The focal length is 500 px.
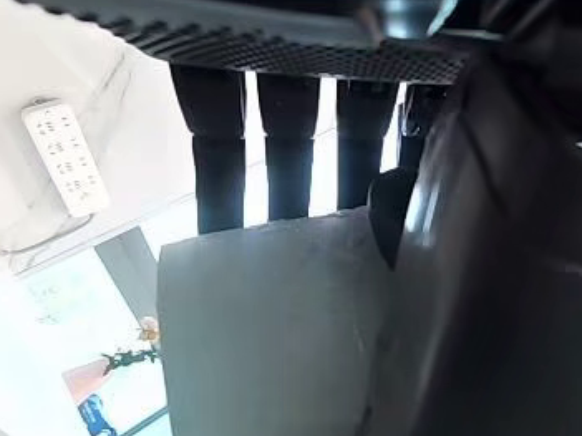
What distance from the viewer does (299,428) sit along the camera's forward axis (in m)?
0.096

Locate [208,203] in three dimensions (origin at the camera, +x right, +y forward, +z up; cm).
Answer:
(-2.2, 14.3, 0.4)

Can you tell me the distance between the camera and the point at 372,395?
0.248 ft

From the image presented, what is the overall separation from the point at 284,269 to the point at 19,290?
957 mm

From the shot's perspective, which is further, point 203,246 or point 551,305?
point 203,246

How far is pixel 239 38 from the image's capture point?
0.068 metres

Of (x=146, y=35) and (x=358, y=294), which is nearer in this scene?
(x=146, y=35)

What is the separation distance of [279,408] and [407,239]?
0.163 ft

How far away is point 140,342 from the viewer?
3.604 feet

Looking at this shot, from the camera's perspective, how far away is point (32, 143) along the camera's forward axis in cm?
91.3

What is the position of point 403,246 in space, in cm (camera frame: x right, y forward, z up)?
(1.5, 6.6, -0.4)

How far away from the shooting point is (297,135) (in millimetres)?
133

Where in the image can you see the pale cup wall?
(262, 360)

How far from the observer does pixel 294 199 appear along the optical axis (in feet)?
0.498

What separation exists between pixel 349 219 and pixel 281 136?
3.5 cm

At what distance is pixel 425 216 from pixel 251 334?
5.3 cm

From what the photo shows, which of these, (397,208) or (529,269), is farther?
(397,208)

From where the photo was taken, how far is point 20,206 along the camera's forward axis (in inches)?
38.06
